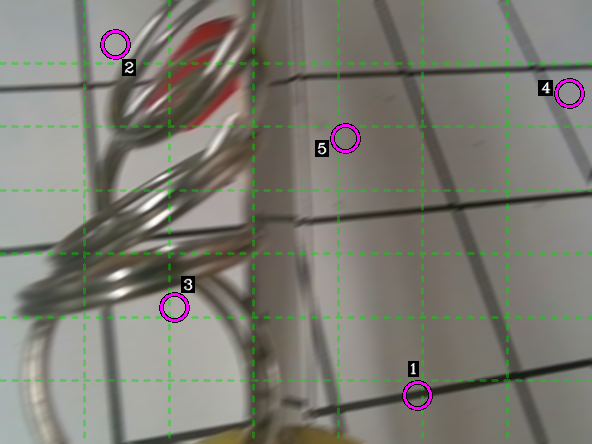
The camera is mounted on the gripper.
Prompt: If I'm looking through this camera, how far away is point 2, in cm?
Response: Depth: 33.9 centimetres.

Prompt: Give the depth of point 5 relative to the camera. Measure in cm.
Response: The depth is 34.4 centimetres.

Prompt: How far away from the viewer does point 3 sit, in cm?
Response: Depth: 27.2 centimetres.

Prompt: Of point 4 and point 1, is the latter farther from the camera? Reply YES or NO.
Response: NO.

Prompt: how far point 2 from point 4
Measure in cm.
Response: Roughly 30.2 centimetres.

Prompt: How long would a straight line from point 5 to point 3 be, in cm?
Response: approx 14.5 centimetres

